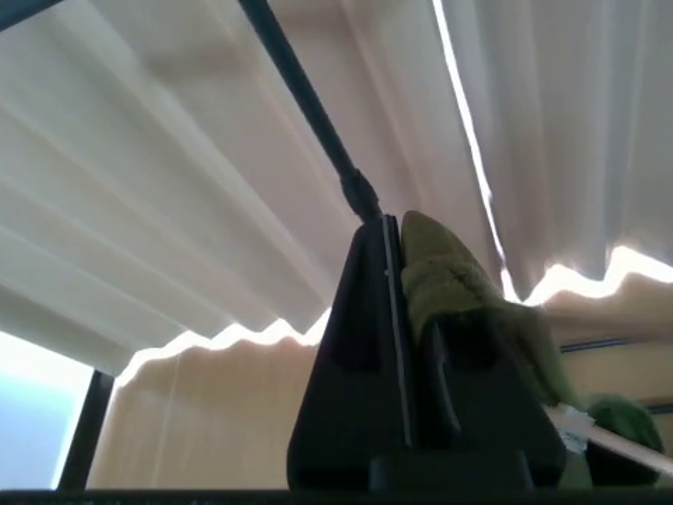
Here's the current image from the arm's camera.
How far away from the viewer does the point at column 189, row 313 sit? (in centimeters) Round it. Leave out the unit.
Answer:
138
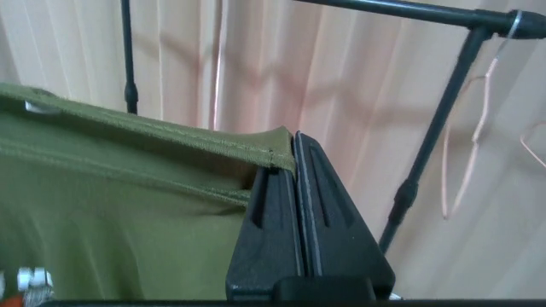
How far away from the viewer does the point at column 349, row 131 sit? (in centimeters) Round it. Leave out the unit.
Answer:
79
